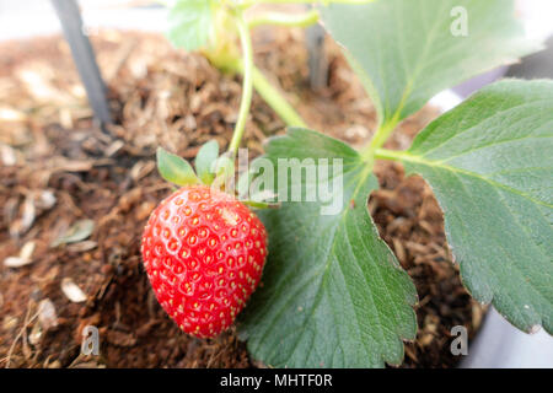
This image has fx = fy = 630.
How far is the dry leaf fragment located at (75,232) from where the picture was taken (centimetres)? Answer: approximately 16.8 centimetres
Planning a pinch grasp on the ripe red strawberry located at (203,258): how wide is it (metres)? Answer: approximately 0.028 metres
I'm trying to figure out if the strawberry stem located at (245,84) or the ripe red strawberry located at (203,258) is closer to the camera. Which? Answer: the ripe red strawberry
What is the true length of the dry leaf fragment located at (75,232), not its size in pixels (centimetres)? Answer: approximately 1.3 centimetres
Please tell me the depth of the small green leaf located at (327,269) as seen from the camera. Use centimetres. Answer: approximately 15.5 centimetres
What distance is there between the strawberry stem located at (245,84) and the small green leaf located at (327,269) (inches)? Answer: approximately 2.1 inches
